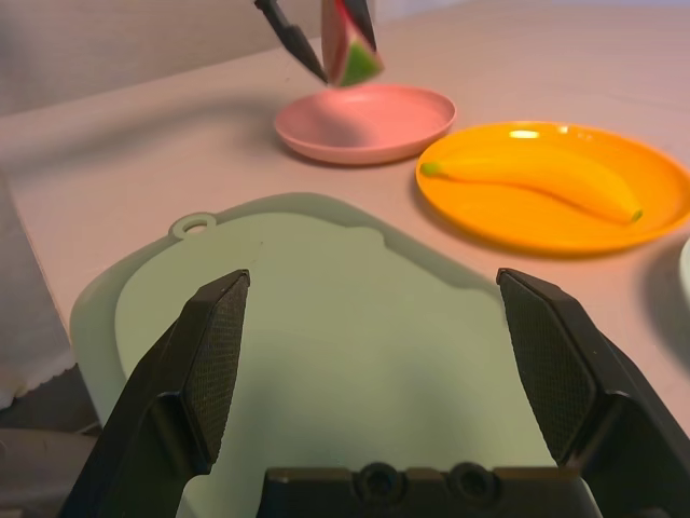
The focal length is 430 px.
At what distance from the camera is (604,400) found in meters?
0.076

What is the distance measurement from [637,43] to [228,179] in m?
0.564

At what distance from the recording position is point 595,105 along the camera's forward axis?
416 mm

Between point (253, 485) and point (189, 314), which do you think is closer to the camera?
point (189, 314)

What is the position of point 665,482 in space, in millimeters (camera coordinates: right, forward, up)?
(52, 67, -35)

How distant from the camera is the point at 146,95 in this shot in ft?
1.847

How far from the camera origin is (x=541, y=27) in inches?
25.83

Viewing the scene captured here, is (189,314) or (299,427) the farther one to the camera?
(299,427)

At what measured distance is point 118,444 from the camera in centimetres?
6.8

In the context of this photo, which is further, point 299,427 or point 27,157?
point 27,157

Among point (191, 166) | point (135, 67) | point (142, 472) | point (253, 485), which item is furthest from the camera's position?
point (135, 67)

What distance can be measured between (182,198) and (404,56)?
0.409 meters

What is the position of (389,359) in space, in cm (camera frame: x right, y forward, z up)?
(2.4, 20.0, -4.8)

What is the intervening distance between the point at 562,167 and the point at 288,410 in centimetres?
24.6

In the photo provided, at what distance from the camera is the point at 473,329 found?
211 millimetres

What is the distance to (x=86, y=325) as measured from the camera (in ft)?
0.738

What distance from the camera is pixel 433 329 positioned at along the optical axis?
213mm

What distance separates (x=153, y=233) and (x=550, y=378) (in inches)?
11.03

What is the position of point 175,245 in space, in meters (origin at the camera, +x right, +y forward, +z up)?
(-0.109, 0.281, 0.009)

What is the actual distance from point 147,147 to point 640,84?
1.708 ft

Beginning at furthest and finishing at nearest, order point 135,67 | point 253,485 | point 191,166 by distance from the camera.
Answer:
point 135,67
point 191,166
point 253,485

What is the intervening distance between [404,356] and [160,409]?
142mm

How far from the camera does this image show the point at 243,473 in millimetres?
163
